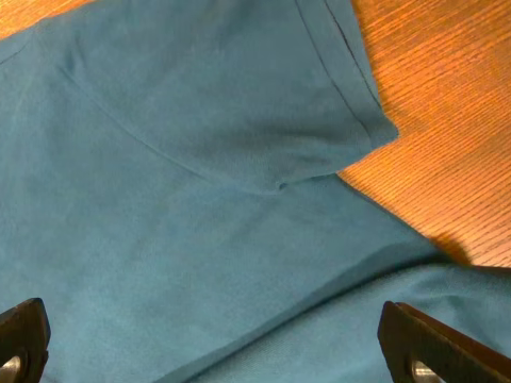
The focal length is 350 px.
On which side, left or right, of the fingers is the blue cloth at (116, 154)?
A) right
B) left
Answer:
B) left
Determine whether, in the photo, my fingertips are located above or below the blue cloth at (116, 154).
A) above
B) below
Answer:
B) below
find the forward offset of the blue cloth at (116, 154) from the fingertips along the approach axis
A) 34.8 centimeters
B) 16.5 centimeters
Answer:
B) 16.5 centimeters
